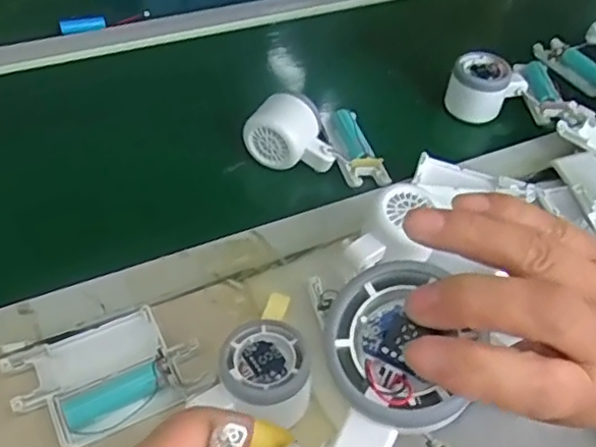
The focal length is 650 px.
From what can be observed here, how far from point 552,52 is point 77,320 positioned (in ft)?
2.01

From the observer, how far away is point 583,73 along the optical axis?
74.9cm

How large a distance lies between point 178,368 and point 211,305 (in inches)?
2.28

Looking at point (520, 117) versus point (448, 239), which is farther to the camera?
point (520, 117)

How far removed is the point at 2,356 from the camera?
458 millimetres

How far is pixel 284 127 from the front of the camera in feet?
1.91

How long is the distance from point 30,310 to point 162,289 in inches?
3.81

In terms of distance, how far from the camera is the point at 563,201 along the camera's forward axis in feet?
1.90

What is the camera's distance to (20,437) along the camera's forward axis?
0.42 metres

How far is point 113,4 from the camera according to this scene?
2.855 feet

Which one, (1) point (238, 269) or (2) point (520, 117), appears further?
(2) point (520, 117)

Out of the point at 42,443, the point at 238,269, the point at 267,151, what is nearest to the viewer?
the point at 42,443

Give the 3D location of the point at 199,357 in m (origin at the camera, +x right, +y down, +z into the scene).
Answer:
(-0.070, 0.096, 0.467)

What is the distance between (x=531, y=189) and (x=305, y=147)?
203 mm

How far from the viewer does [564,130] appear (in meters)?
0.62

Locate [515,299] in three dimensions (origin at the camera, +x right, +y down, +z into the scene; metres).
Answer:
(0.070, 0.025, 0.212)

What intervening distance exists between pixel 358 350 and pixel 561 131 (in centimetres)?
47.5

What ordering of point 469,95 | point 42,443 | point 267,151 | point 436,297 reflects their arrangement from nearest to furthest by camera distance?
1. point 436,297
2. point 42,443
3. point 267,151
4. point 469,95

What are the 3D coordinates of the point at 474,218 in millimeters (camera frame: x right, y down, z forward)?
(65, -2, 241)

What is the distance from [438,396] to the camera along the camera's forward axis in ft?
0.74

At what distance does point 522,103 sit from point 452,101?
0.09 meters

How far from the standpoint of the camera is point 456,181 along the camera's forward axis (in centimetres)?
58.2

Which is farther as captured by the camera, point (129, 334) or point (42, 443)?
point (129, 334)
